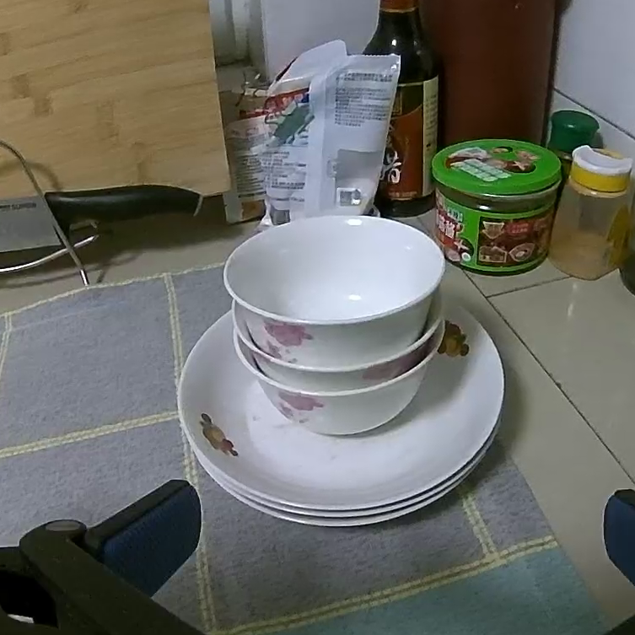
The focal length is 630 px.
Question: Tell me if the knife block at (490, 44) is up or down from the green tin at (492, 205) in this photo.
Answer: Up

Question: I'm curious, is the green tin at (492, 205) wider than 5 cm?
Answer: Yep

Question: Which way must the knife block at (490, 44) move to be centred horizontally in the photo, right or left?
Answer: Left

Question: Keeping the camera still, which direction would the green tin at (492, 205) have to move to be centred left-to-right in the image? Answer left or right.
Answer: Left

